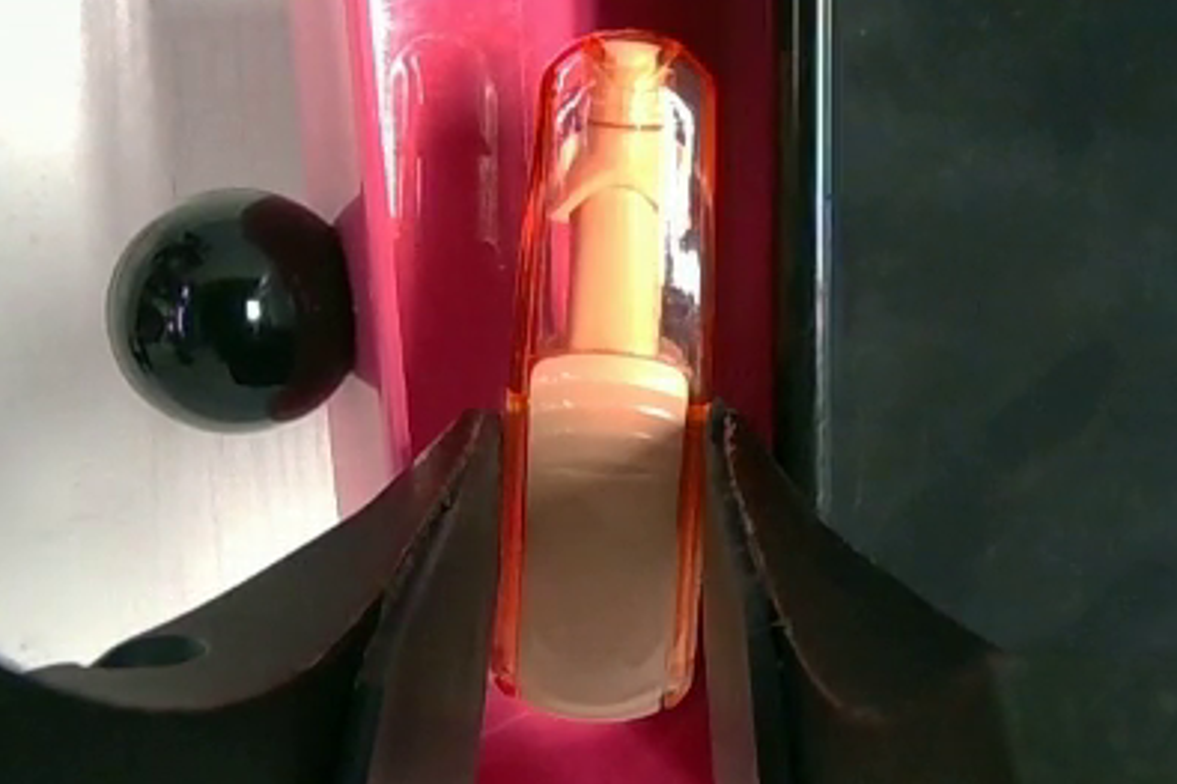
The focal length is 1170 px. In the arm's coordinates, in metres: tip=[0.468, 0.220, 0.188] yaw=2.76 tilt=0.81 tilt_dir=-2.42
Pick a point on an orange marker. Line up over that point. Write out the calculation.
Orange marker: pixel (609, 392)
Going straight down, the gripper lands at: (604, 436)
Offset right in the picture ≈ -0.005 m
Offset up in the picture ≈ 0.009 m
Picture right, in the arm's axes = (cos(yaw), sin(yaw)) = (cos(2.76), sin(2.76)) = (-0.928, 0.372)
Picture up, in the arm's axes = (-sin(yaw), cos(yaw)) = (-0.372, -0.928)
Move = offset right × picture right + offset up × picture up = -0.005 × (-0.928, 0.372) + 0.009 × (-0.372, -0.928) = (0.001, -0.010) m
Target = tip + move = (0.468, 0.220) + (0.001, -0.010) = (0.469, 0.210) m
Length of the move = √(0.001² + (-0.010)²) = 0.010 m
Lined up already (within 0.02 m)? 0.010 < 0.02, so yes
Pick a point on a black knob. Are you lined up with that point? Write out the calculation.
Black knob: pixel (230, 302)
Going straight down, the gripper lands at: (604, 436)
Offset right in the picture ≈ -0.043 m
Offset up in the picture ≈ 0.018 m
Picture right, in the arm's axes = (cos(yaw), sin(yaw)) = (cos(2.76), sin(2.76)) = (-0.928, 0.372)
Picture up, in the arm's axes = (-sin(yaw), cos(yaw)) = (-0.372, -0.928)
Move = offset right × picture right + offset up × picture up = -0.043 × (-0.928, 0.372) + 0.018 × (-0.372, -0.928) = (0.033, -0.033) m
Target = tip + move = (0.468, 0.220) + (0.033, -0.033) = (0.501, 0.187) m
Length of the move = √(0.033² + (-0.033)²) = 0.047 m
Lined up (within 0.02 m)? 0.047 ≥ 0.02, so no
